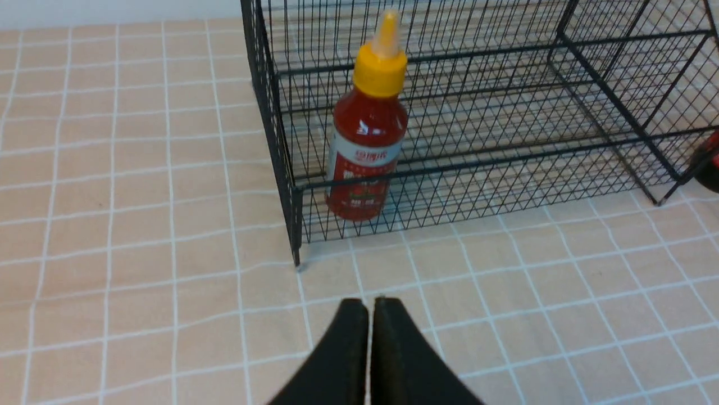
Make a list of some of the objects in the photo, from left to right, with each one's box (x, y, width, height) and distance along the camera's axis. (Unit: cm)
- black wire basket: [242, 0, 477, 264]; 56.7 cm
- red sauce bottle: [326, 11, 82, 210]; 32.5 cm

